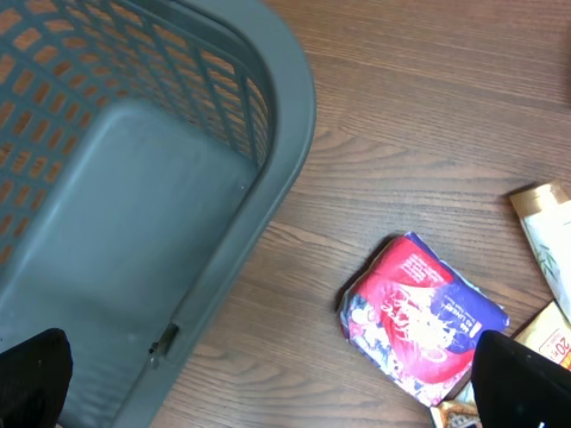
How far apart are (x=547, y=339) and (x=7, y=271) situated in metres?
0.60

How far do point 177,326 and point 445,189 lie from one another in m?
0.37

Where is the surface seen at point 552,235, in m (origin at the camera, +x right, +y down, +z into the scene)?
(0.267, 0.022, 0.399)

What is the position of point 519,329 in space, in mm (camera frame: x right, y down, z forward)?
(256, 127, 434)

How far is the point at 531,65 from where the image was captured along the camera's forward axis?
0.46 meters

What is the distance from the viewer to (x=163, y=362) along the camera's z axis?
17.6 cm

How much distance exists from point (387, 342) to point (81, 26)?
1.306 ft

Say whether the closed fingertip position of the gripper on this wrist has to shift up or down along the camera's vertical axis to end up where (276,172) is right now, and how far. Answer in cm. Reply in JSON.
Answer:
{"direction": "up", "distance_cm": 5.3}

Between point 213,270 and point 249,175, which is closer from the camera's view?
point 213,270

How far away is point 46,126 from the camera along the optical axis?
38.9 centimetres

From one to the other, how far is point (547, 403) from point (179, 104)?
37.5cm

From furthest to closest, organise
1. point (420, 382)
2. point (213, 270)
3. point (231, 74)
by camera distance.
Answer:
point (420, 382) → point (231, 74) → point (213, 270)

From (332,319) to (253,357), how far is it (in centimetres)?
10.2

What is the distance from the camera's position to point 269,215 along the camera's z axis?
18.0 cm

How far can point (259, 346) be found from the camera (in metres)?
0.45

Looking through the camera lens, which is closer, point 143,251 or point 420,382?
point 420,382

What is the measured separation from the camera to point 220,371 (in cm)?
45.0

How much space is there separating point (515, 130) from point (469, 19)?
0.14 meters

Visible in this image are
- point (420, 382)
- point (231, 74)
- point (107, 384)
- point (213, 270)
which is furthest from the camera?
point (107, 384)

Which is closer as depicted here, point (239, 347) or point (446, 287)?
point (446, 287)

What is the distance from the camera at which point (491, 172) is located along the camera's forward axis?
0.45 m

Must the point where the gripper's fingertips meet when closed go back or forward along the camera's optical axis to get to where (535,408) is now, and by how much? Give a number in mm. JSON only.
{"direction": "back", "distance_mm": 23}

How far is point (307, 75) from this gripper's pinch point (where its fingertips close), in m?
0.13

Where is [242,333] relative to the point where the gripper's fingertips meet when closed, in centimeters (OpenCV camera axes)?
(-4.6, 10.7, 35.7)

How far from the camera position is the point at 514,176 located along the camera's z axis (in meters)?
0.45

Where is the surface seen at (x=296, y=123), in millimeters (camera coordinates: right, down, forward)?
(5, -43, 182)

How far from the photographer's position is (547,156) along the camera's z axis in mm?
450
